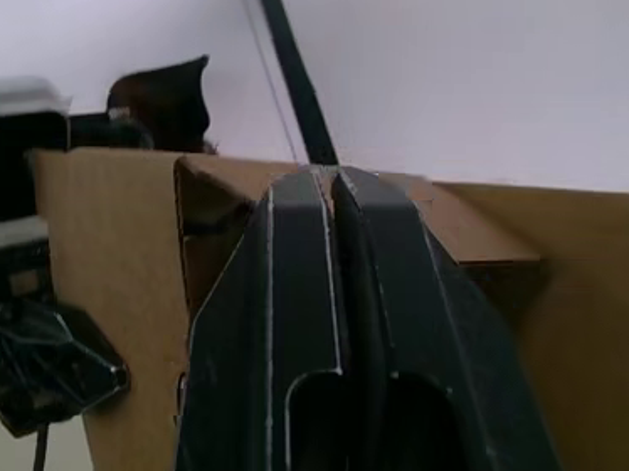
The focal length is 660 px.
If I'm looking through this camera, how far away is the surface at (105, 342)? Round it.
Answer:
About 7 in.
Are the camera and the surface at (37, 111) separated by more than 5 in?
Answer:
Yes.
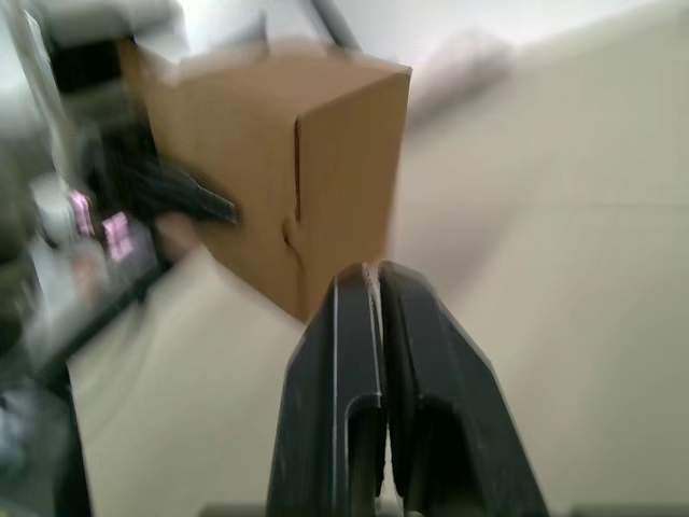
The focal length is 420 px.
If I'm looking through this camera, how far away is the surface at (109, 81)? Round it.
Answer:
About 8 in.
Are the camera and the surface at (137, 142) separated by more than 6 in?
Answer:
Yes.
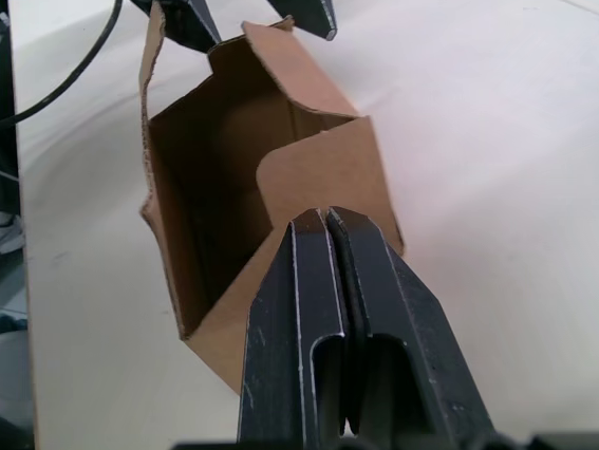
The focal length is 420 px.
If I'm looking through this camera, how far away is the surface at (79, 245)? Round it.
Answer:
About 10 in.
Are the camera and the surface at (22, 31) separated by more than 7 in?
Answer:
Yes.
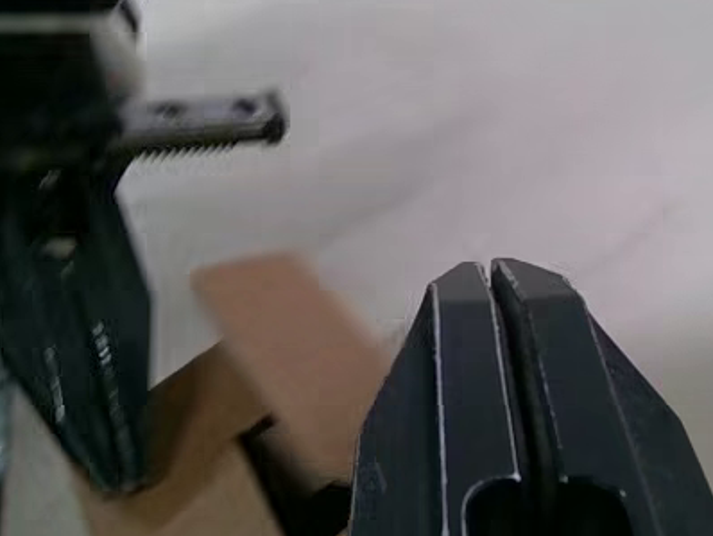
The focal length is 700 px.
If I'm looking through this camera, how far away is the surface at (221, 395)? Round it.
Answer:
About 6 in.
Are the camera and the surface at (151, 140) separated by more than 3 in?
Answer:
Yes.
